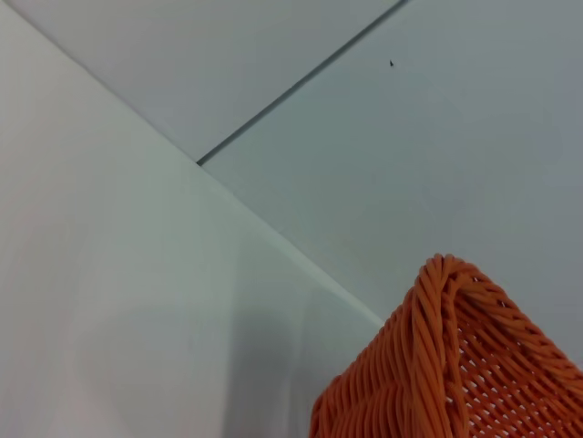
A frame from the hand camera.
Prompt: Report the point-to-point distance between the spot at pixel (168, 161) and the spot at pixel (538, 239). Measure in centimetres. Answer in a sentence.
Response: The distance is about 26.8 cm.

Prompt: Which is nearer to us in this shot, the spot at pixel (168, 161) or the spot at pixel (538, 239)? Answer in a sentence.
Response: The spot at pixel (168, 161) is closest.

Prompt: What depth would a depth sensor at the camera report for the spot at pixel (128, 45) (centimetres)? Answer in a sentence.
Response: I'd say 31.4 cm.

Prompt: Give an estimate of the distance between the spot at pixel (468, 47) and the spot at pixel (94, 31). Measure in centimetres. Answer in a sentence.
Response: They're about 20.6 cm apart.

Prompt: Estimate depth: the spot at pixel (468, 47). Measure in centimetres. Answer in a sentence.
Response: The depth is 30.5 cm.

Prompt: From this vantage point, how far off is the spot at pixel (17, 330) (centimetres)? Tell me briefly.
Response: 21.0 cm.

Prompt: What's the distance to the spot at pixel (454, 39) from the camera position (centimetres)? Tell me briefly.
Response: Maybe 30.1 cm.

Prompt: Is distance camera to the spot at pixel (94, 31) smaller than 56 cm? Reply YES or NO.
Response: YES.

